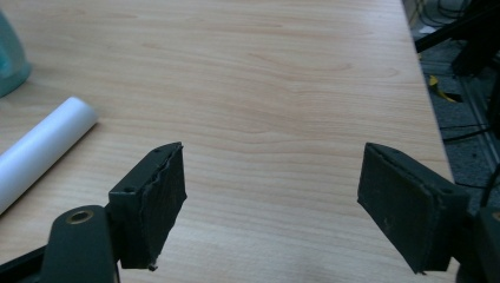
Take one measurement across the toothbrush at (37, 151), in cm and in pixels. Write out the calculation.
Actual size ≈ 2.5 cm
Endpoints: (24, 137), (50, 165)
Size in the image = √((50 - 24)² + (165 - 137)²) = 38 px
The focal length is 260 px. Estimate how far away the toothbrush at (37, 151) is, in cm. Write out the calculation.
Distance from the camera = focal length × actual size / size in the image = 260 × 2.5 / 38 = 17.1 cm
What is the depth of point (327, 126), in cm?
19.8
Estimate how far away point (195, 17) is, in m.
0.305
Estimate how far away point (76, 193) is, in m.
0.171
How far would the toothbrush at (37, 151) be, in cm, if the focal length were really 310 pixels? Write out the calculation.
Distance from the camera = focal length × actual size / size in the image = 310 × 2.5 / 38 = 20.4 cm
